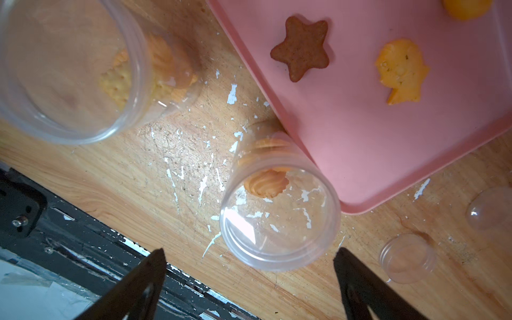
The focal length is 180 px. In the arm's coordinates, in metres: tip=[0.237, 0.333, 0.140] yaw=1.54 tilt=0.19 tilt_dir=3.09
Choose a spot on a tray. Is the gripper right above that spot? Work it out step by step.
Tray: at (376, 146)
Where the gripper would land: (251, 170)
Gap right in the image ≈ 0.142 m
Gap up in the image ≈ 0.030 m
Image right, in the arm's axes = (cos(yaw), sin(yaw)) = (cos(1.54), sin(1.54)) = (0.031, 1.000)
Image up, in the arm's axes = (-sin(yaw), cos(yaw)) = (-1.000, 0.031)
Move = gap right × image right + gap up × image up = 0.142 × (0.031, 1.000) + 0.030 × (-1.000, 0.031) = (-0.026, 0.143) m
New position = tip + move = (0.237, 0.333) + (-0.026, 0.143) = (0.211, 0.476) m
Distance to move = √((-0.026)² + 0.143²) = 0.145 m
Lined up (within 0.02 m)? 0.145 ≥ 0.02, so no
